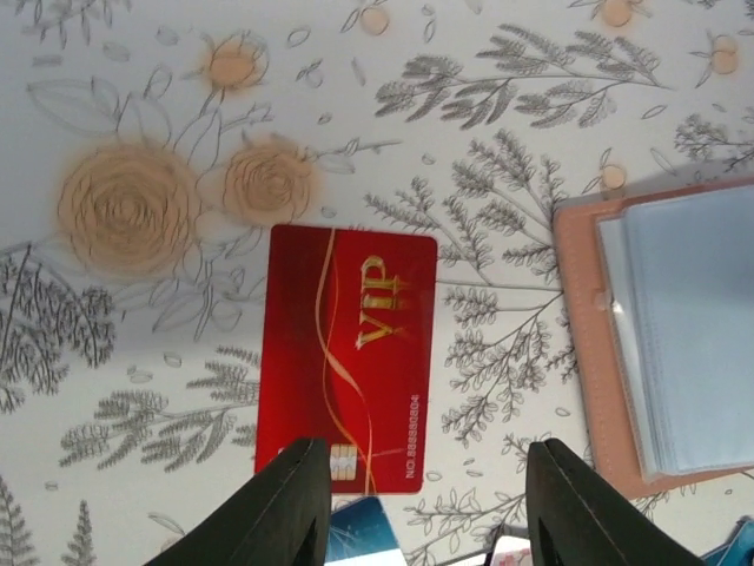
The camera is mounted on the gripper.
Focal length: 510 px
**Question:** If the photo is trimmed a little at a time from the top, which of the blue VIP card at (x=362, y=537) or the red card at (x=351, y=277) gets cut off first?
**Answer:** the red card

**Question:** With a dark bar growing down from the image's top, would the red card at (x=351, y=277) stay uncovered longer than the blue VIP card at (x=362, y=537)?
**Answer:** no

